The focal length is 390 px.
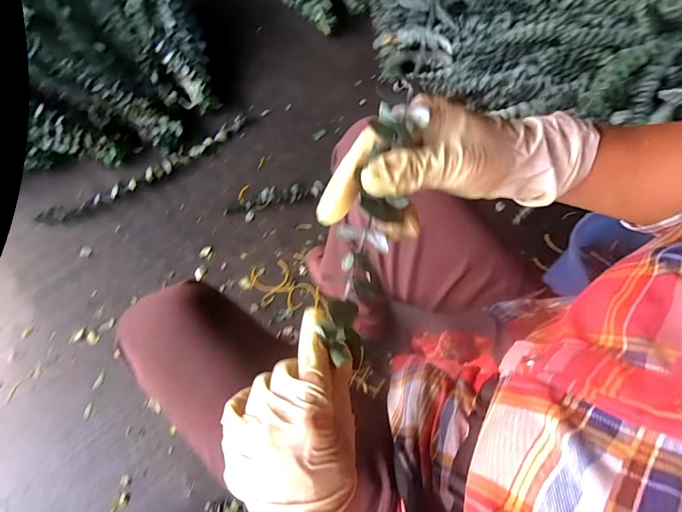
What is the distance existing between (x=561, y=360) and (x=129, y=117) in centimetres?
101.7

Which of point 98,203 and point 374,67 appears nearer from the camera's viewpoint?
point 98,203

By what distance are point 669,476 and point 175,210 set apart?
89.7cm

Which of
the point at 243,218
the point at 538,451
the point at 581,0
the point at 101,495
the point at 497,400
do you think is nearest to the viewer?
the point at 538,451

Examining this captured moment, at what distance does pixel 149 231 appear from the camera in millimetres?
851

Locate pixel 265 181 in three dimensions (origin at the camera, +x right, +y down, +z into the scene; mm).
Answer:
(-180, -178, 923)

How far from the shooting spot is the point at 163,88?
0.970m

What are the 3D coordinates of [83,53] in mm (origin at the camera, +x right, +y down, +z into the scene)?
(-611, -479, 915)

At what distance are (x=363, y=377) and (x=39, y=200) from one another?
2.631 ft

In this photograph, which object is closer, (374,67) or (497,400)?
(497,400)

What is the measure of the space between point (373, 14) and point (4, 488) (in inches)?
52.54

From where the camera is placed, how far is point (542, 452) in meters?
0.166

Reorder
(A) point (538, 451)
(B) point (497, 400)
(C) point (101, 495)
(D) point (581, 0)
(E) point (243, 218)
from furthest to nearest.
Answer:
(D) point (581, 0)
(E) point (243, 218)
(C) point (101, 495)
(B) point (497, 400)
(A) point (538, 451)

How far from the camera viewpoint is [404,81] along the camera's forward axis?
1.025 meters

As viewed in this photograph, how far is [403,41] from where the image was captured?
101.3cm

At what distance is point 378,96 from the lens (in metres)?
1.043

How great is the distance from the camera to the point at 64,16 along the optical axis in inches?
39.27

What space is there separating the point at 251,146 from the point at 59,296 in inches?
20.98

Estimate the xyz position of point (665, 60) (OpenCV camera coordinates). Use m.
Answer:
(0.689, -0.416, 0.820)

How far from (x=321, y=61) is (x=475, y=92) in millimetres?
431

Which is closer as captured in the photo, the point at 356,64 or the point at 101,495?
the point at 101,495

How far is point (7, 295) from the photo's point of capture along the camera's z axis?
79.1cm

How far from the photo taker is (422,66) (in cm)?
100.4
